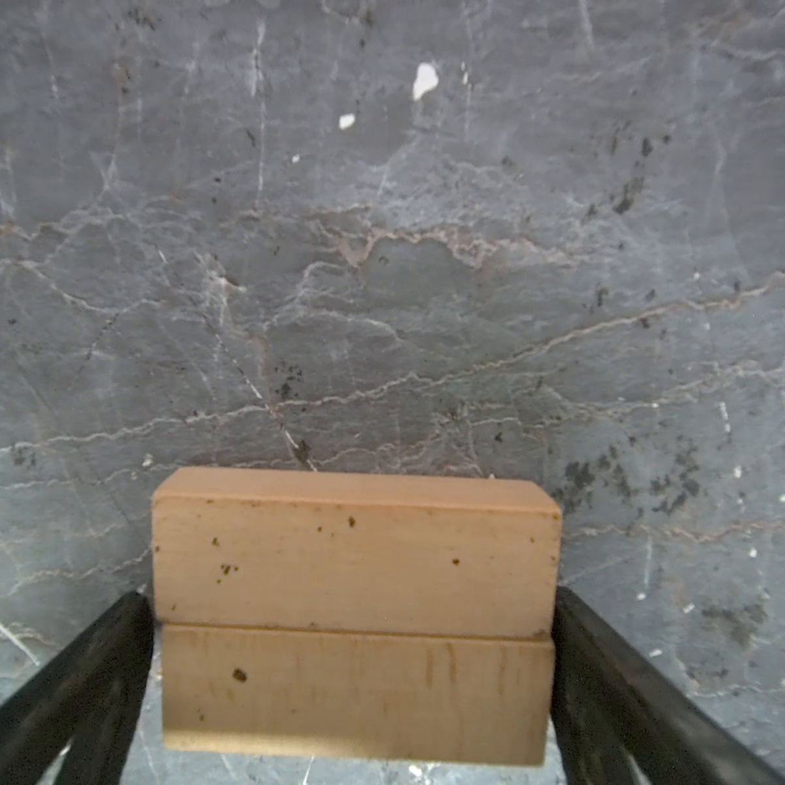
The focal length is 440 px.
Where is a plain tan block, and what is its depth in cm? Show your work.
Pixel: (260, 691)
Edge pixels: (162, 688), (549, 702)
Apparent size = √((549 − 162)² + (702 − 688)²) = 387 px
Actual size ≈ 7.4 cm
Distance from the camera = focal length × actual size / apparent size = 440 × 7.4 / 387 = 8.4 cm
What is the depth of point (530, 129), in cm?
8.5
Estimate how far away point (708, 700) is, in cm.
9.9
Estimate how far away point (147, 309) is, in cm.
9.1
